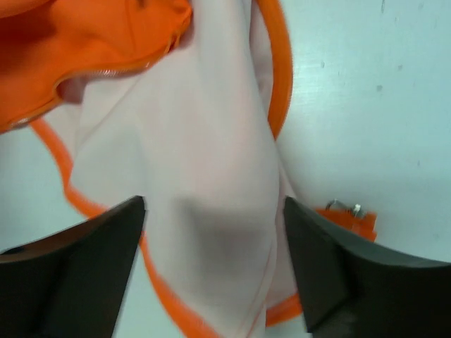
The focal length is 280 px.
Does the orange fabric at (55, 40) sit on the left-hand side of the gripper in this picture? yes
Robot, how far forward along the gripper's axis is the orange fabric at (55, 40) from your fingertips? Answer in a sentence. The forward distance from the fingertips along the tool axis to the orange fabric at (55, 40) is 183 mm.
